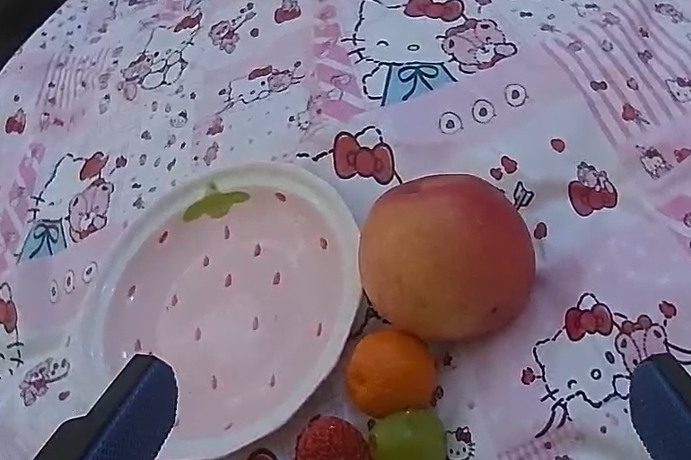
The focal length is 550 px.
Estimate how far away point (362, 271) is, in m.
0.26
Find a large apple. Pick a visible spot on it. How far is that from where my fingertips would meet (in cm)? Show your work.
Where the fingertips would meet: at (406, 354), depth ≈ 12.9 cm
Large apple: at (447, 247), depth ≈ 23.0 cm
Forward = object depth − fingertip depth = 23.0 − 12.9 = 10.1 cm
Right of the fingertips ≈ 1.8 cm
Down from the fingertips ≈ -1.7 cm
Distance = √(forward² + right² + down²) = √(10.1² + 1.8² + (-1.7)²) = 10.4 cm
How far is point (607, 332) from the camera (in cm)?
22.6
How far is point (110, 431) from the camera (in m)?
0.08
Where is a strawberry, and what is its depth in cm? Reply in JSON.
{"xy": [332, 458], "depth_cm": 21.9}
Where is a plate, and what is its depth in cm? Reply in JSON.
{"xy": [232, 280], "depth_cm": 33.7}
